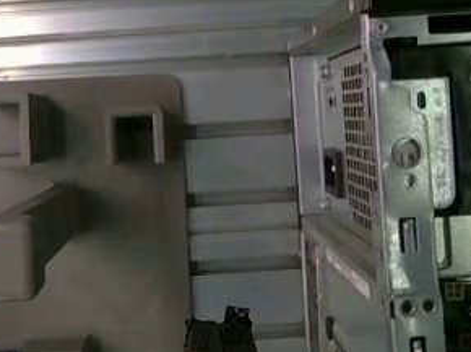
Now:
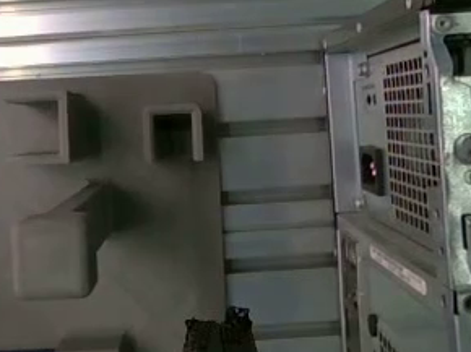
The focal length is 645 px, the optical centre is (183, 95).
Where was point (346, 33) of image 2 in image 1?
[306, 35]
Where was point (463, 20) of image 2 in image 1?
[402, 23]
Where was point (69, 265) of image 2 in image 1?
[13, 267]
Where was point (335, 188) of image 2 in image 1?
[300, 191]
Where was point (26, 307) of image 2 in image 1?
out of view
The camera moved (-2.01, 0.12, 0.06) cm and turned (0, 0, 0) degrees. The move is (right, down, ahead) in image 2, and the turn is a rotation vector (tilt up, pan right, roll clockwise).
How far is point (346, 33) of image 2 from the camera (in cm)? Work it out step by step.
In image 1: (306, 35)
Lens distortion: small
With the camera's turn undone = (306, 35) rotated by (0, 0, 0) degrees = (306, 35)
Disparity in x = 306 - 346 = -40 px
Pixels from centre = 306 - 183 = 123 px
Depth = (focal length * move right - pixels from centre * move ahead) / disparity = (645 * (-2.01) - 123 * 0.06) / (-40) = (-1296.45 - 7.38) / (-40) = -1303.83 / (-40) = 32.6 cm
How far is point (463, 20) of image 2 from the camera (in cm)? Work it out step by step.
In image 1: (402, 23)
Lens distortion: small
With the camera's turn undone = (402, 23) rotated by (0, 0, 0) degrees = (402, 23)
Disparity in x = 402 - 463 = -61 px
Pixels from centre = 402 - 183 = 219 px
Depth = (focal length * move right - pixels from centre * move ahead) / disparity = (645 * (-2.01) - 219 * 0.06) / (-61) = (-1296.45 - 13.14) / (-61) = -1309.59 / (-61) = 21.5 cm
